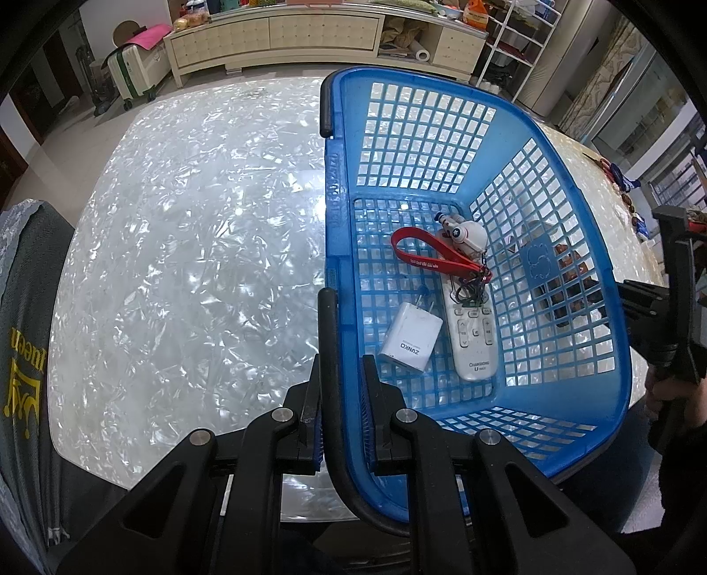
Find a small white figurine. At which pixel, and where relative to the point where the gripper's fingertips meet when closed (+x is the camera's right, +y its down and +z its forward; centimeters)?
(464,235), offset (9.7, -8.5, 7.8)

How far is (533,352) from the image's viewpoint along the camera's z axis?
189 millimetres

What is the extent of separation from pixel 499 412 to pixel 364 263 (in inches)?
7.31

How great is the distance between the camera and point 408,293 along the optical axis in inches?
9.55

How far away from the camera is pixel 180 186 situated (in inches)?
10.38

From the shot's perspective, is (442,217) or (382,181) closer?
(442,217)

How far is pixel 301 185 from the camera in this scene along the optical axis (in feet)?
0.903

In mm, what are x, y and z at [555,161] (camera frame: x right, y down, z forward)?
(168, -109, 152)

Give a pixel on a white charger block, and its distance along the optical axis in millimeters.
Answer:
[411, 343], 200 millimeters

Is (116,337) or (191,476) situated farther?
(116,337)

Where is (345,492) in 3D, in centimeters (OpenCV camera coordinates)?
(-0.1, 6.5, 7.3)

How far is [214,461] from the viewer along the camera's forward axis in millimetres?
60

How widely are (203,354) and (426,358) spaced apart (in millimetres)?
187

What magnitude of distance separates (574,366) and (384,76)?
26.0 cm

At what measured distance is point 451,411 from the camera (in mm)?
208

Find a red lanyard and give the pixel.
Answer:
(424,257)

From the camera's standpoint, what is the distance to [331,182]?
0.111 meters

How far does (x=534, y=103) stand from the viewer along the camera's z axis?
4.038 ft

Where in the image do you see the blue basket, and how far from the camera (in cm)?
[575,248], 14.6 cm

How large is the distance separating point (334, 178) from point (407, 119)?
13.8 cm

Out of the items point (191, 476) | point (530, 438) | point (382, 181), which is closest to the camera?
point (191, 476)

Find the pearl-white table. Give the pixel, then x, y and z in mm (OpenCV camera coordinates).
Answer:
(186, 248), at (-166, -48, 239)

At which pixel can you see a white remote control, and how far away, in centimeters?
(471, 336), 20.7 centimeters
